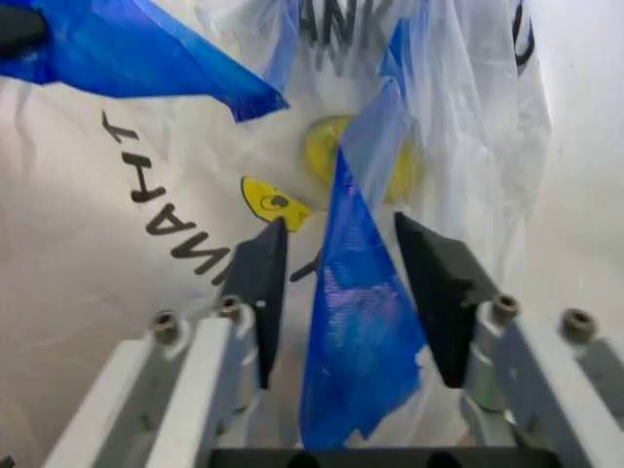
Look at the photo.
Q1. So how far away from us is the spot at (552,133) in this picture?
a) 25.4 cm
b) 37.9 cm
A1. a

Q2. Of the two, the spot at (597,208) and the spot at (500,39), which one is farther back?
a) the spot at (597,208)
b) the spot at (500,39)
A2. a

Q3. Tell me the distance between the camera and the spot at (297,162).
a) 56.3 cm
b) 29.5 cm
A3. b

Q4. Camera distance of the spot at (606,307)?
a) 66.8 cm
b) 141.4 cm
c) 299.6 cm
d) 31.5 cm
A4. d

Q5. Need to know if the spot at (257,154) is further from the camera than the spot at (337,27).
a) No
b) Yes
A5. b

